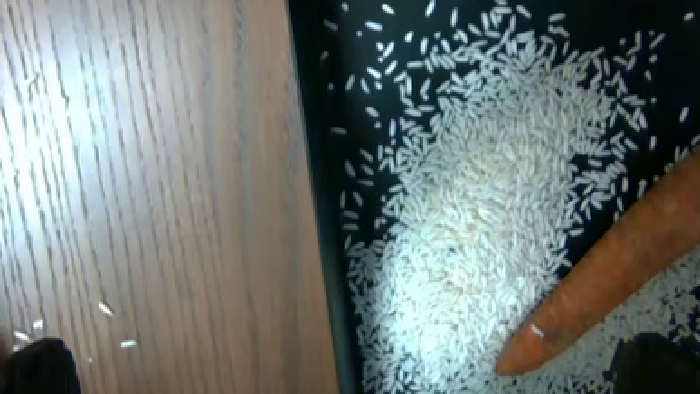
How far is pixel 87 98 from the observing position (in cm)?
22.0

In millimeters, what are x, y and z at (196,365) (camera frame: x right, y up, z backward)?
(-66, -72, -255)

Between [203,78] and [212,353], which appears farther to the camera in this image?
[212,353]

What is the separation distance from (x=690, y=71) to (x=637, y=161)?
4.2cm

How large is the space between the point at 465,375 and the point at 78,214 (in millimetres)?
177

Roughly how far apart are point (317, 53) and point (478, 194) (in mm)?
87

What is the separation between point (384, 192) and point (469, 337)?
76 millimetres

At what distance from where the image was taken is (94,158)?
22.7 centimetres

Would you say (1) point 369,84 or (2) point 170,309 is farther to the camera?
(2) point 170,309

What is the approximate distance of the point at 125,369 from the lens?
0.252 meters

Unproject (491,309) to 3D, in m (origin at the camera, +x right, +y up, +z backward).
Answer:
(0.060, -0.048, -0.256)

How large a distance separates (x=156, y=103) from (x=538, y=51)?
150mm

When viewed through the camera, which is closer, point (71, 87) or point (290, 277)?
point (71, 87)

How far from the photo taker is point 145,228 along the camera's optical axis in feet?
0.776

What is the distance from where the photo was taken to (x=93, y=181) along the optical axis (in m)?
0.229

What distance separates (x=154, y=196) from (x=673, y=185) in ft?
0.670

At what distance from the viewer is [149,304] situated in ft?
0.805

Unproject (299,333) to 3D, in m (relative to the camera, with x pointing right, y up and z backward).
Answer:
(-0.022, -0.058, -0.255)

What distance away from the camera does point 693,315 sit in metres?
0.266

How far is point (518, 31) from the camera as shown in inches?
8.88

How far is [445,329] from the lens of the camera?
0.257 meters
